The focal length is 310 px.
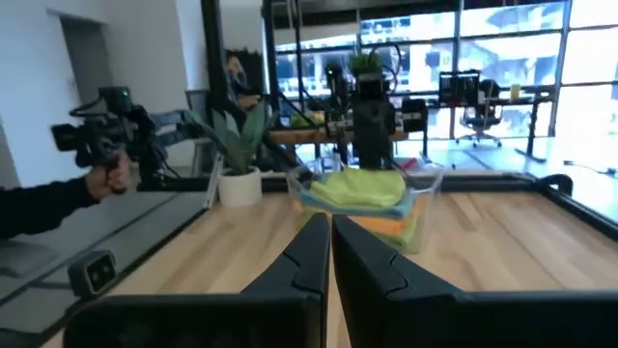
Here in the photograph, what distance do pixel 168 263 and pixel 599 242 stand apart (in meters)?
0.66

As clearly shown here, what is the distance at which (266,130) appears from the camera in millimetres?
746

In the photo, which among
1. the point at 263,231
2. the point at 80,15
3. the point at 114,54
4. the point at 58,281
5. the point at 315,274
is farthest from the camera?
the point at 114,54

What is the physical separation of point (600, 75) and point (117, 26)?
572.4cm

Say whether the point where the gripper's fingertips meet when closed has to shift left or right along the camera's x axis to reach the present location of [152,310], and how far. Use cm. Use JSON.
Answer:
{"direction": "left", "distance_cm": 2.7}

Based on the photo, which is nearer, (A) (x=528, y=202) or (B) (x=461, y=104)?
(A) (x=528, y=202)

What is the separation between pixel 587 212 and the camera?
1.790ft

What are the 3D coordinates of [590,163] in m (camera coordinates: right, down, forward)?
(3.146, -0.112, 3.469)

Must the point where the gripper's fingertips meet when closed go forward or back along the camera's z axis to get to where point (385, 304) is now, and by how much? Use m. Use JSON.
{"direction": "back", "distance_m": 0.049}

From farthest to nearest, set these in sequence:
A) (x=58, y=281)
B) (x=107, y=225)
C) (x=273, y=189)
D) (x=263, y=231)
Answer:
(x=273, y=189)
(x=107, y=225)
(x=263, y=231)
(x=58, y=281)

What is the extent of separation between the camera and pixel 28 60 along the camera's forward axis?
9.575 ft

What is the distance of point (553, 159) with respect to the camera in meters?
3.44

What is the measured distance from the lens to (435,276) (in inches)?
2.52

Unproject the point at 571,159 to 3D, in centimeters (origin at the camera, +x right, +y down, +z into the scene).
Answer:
(301.2, -17.0, 356.5)

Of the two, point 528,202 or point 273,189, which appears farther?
point 273,189

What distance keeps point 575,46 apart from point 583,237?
4.57 metres

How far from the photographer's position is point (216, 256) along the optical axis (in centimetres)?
50.3

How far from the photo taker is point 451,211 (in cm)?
62.1

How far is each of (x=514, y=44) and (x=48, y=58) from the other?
5189mm

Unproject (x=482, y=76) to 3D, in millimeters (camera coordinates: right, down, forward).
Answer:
(2203, -1224, 3947)

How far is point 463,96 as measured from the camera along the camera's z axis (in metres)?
3.90

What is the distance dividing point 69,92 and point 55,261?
3.67 m

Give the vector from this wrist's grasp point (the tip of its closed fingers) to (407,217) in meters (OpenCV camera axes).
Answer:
(0.142, 0.048, 0.370)

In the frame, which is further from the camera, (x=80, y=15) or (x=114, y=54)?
(x=114, y=54)

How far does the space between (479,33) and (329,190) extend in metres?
4.30

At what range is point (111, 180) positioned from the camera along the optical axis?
1.975 ft

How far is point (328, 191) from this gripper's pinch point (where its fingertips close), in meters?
0.42
